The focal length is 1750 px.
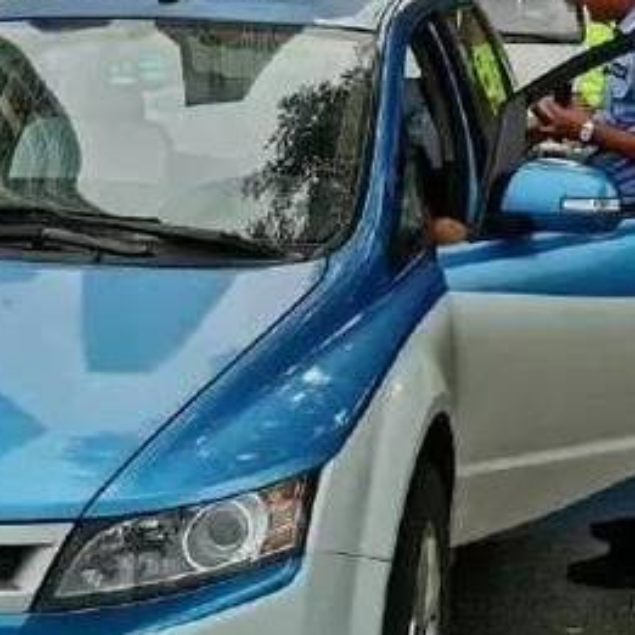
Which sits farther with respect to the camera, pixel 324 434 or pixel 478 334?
pixel 478 334

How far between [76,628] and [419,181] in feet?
5.68

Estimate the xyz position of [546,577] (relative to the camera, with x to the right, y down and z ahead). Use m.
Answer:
(0.63, 0.72, 4.91)

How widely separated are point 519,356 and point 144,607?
1.46 meters

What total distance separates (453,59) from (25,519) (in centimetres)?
239

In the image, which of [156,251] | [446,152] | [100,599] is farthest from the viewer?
[446,152]

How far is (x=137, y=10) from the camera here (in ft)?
14.7

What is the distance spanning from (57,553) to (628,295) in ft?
5.82

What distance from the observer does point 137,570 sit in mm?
2749

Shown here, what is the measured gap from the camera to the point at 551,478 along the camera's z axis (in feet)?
13.5

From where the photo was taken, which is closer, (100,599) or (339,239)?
(100,599)

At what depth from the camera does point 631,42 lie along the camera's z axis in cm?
422

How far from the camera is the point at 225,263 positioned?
11.6 feet

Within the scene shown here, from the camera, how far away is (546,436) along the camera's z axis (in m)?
4.06

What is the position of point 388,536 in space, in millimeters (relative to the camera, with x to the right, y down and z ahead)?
(122, 380, 3071)

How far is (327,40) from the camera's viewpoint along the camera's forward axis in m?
4.28

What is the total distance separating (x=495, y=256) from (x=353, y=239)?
0.43 meters

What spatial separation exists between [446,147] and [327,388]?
144 cm

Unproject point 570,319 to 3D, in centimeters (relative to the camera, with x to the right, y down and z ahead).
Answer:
(57, 0, 398)

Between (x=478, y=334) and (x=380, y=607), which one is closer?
(x=380, y=607)

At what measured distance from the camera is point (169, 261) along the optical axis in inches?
140

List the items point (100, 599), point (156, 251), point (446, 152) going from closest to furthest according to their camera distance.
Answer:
point (100, 599)
point (156, 251)
point (446, 152)

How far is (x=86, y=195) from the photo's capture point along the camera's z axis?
12.7ft
